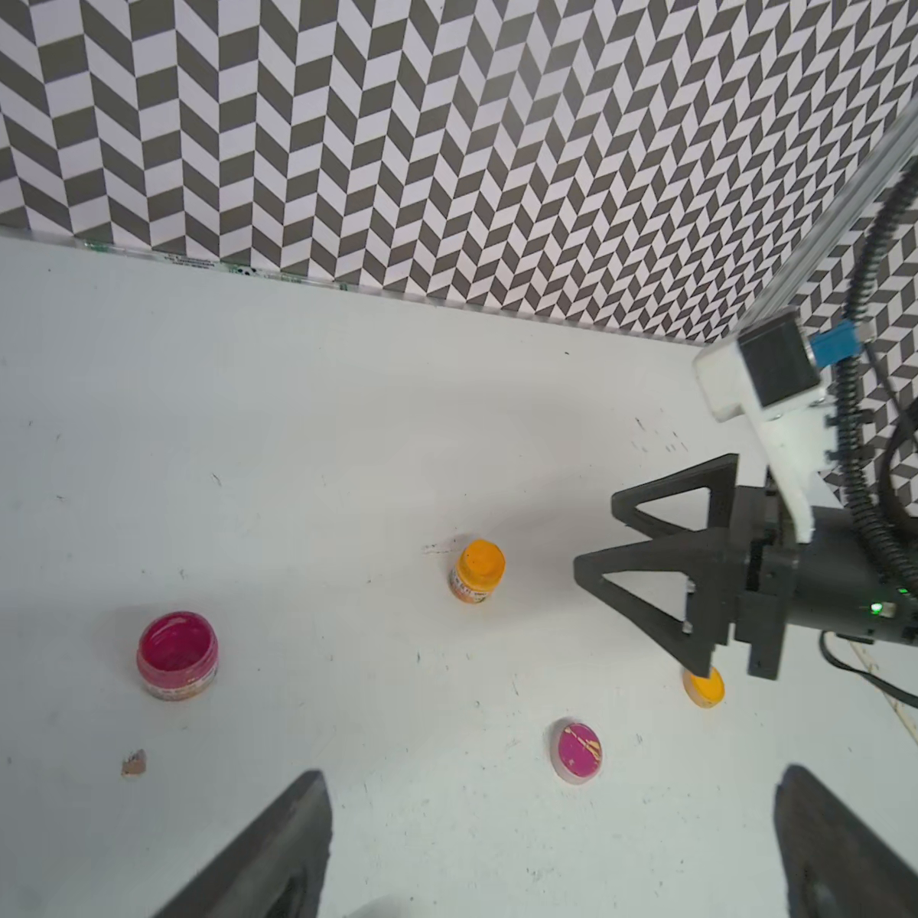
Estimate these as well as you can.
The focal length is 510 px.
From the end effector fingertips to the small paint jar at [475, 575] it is 27 cm.
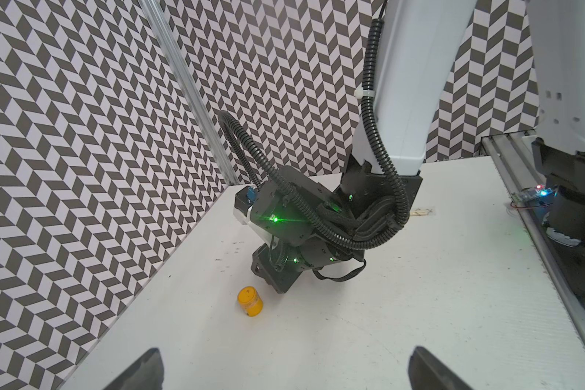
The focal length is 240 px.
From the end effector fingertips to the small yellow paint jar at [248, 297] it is 31 cm.
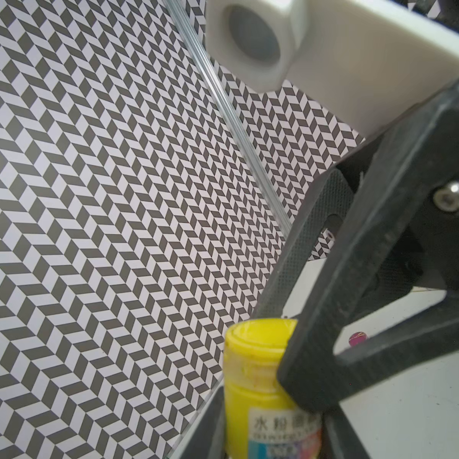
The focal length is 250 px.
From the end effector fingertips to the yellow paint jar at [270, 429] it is 2 cm.
